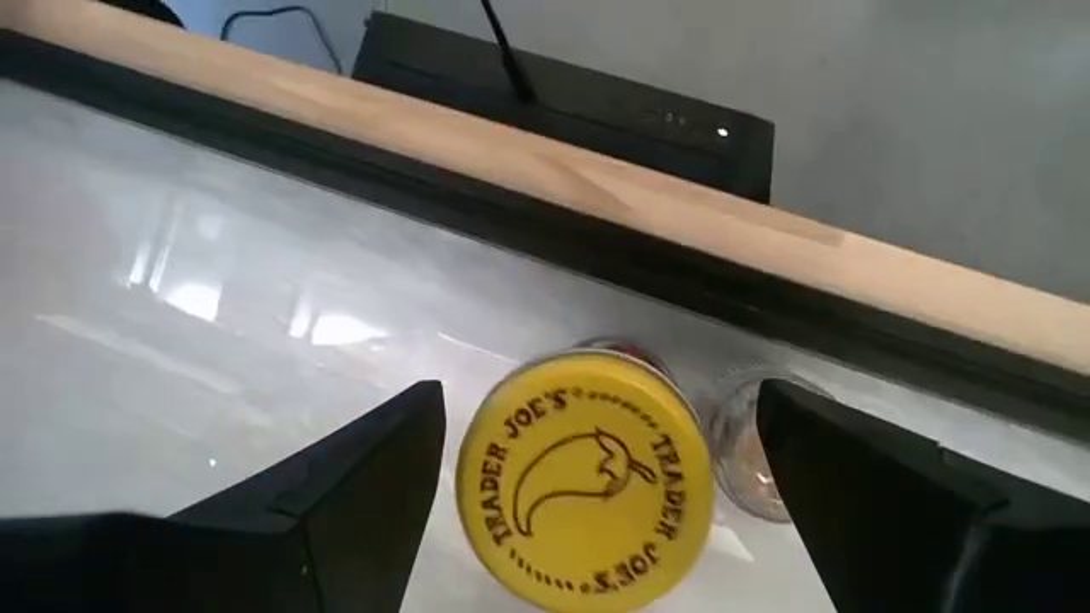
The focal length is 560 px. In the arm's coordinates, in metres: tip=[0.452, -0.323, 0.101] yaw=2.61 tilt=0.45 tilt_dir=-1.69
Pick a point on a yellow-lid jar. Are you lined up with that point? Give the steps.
Yellow-lid jar: at (586, 464)
Going straight down, the gripper lands at: (606, 401)
Offset right in the image ≈ -0.004 m
Offset up in the image ≈ -0.011 m
Image right, in the arm's axes = (cos(yaw), sin(yaw)) = (cos(2.61), sin(2.61)) = (-0.862, 0.507)
Image up, in the arm's axes = (-sin(yaw), cos(yaw)) = (-0.507, -0.862)
Move = offset right × image right + offset up × image up = -0.004 × (-0.862, 0.507) + (-0.011) × (-0.507, -0.862) = (0.009, 0.007) m
Goal = tip + move = (0.452, -0.323) + (0.009, 0.007) = (0.461, -0.316) m
Distance to move = √(0.009² + 0.007²) = 0.011 m
Lined up (within 0.02 m)? 0.011 < 0.02, so yes
